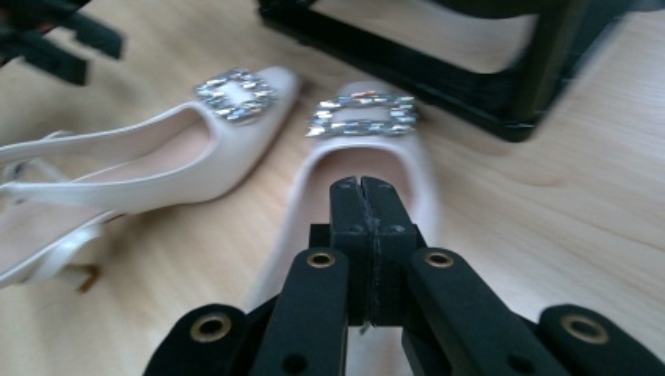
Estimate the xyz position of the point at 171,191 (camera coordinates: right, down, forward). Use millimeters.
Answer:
(-99, 3, 210)

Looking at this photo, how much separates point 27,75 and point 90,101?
14.4cm

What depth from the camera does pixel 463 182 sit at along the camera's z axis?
200mm

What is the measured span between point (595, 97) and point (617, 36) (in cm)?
5.4

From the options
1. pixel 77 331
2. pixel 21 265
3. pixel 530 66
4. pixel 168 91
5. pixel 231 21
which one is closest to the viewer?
pixel 530 66

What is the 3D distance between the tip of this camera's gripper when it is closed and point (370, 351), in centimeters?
9.6

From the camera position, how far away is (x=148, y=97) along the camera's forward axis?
0.32 m

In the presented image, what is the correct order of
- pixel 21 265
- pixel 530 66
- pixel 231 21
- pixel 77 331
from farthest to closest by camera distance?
pixel 231 21 > pixel 77 331 > pixel 21 265 > pixel 530 66

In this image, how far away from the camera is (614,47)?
0.22 metres

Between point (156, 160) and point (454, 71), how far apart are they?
0.724 feet

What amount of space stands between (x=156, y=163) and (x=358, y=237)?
223mm

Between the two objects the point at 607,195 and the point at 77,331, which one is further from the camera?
the point at 77,331

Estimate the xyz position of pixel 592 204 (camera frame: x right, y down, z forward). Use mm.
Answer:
(135, 9, 176)

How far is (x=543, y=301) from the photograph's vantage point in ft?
0.53

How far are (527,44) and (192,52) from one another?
304 mm

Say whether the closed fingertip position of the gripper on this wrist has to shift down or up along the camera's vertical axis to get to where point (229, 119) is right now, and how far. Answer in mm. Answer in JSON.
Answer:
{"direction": "up", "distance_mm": 49}

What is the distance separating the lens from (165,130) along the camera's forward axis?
0.820 feet

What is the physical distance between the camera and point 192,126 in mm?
258

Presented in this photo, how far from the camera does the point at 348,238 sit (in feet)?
0.25

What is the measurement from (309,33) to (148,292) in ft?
0.76

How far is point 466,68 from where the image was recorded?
0.734ft

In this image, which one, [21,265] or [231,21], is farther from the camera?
[231,21]

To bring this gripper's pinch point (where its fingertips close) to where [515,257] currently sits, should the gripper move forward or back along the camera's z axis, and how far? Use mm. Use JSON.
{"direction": "forward", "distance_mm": 61}

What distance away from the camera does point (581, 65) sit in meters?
0.20

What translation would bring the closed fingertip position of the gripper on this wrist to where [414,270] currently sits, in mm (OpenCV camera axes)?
(8, 10, -44)

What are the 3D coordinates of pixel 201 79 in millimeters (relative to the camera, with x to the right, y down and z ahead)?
(-121, -101, 316)
